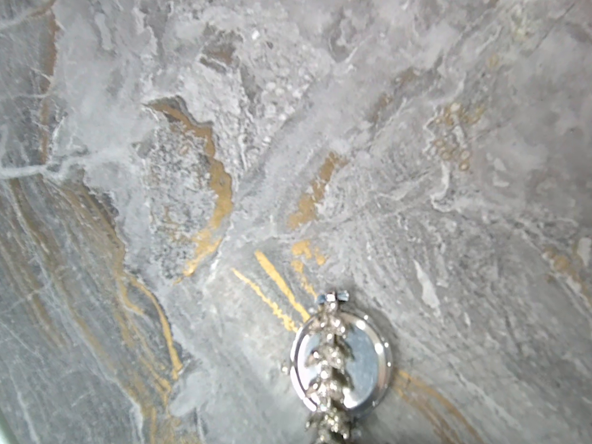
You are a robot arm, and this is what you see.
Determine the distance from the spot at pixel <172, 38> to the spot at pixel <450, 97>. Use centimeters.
8.9
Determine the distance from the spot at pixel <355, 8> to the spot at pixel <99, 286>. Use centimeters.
11.0
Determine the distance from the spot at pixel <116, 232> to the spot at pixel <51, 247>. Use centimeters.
2.5
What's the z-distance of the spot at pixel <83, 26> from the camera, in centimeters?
14.7
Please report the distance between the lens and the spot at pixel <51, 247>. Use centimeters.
13.8
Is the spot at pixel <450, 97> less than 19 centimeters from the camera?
yes
